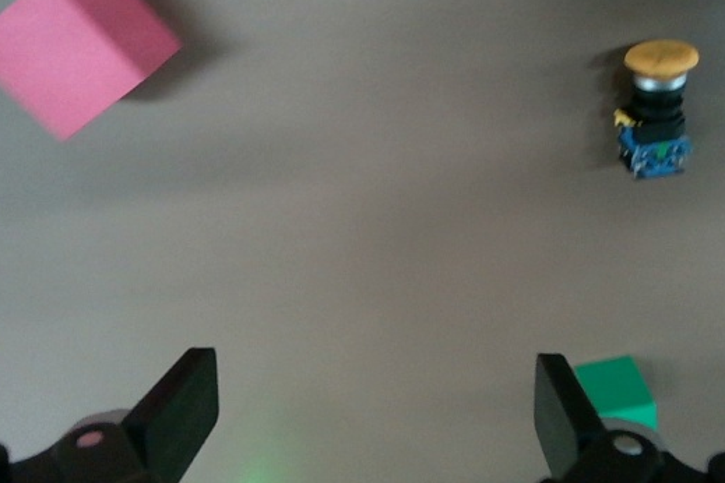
Q: Is a red cube in the frame?
A: yep
Q: Tell me the sideways offset of the button at [654, 108] relative to the end effector.
A: Around 15.4 cm right.
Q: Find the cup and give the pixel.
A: This photo doesn't show any cup.
